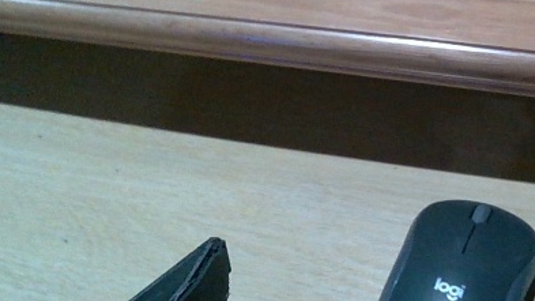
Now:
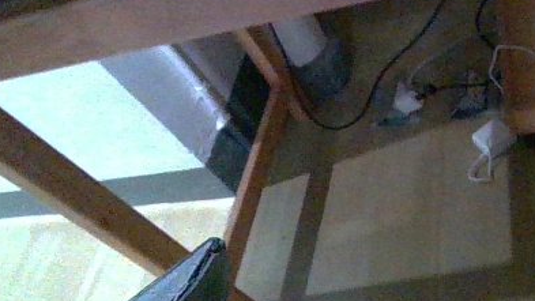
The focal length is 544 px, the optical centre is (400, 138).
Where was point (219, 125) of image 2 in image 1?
hidden
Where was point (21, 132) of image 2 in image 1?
out of view
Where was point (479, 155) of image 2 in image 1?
hidden
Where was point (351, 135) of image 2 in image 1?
hidden
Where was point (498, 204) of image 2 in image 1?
out of view
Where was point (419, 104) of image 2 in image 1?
hidden
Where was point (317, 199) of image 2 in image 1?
hidden
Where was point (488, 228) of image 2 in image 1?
out of view
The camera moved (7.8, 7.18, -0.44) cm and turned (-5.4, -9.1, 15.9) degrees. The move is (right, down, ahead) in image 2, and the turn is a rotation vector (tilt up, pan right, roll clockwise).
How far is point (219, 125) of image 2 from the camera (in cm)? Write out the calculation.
In image 1: hidden, so can't triangulate
Estimated depth ~ 118.2 cm
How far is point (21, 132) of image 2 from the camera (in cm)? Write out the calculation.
In image 1: out of view, so can't triangulate
Estimated depth ~ 62.5 cm
